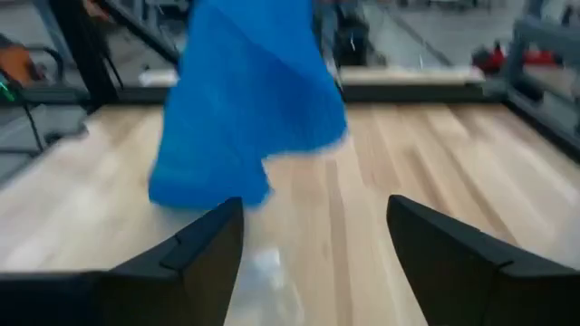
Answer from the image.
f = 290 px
[request] Compute the depth of the spot at (193, 247) in camera coordinates. Report lengths in centimetres.
[reply] 6.5
[request] How far is the spot at (497, 193) from me, looking through this camera, in centimetres?
[reply] 32.8
[request] So how far is the spot at (167, 284) from the spot at (397, 58), in centimetres?
[reply] 348.0
[request] What's the front-to-back distance from the spot at (167, 284) to the spot at (148, 59), relative to the camera, in centimetres?
[reply] 320.3
